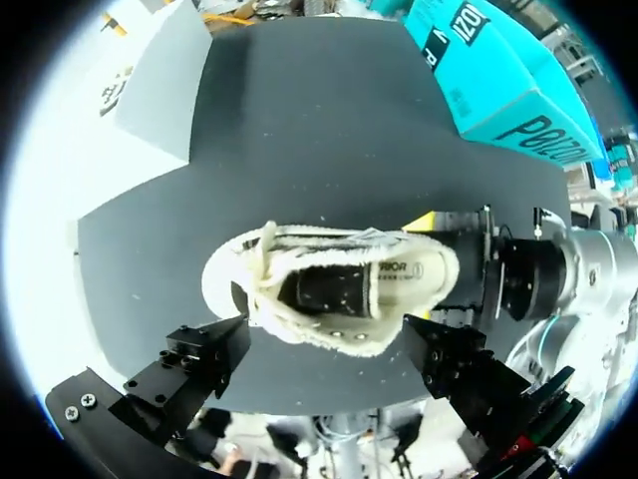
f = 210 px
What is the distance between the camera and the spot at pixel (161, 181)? Roughly 218 mm
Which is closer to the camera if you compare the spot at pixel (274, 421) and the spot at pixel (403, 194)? The spot at pixel (403, 194)
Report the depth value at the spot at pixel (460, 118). Roughly 208 mm
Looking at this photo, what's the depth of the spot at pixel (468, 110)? Roughly 186 mm
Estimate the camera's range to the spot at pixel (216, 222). Roughly 225 mm
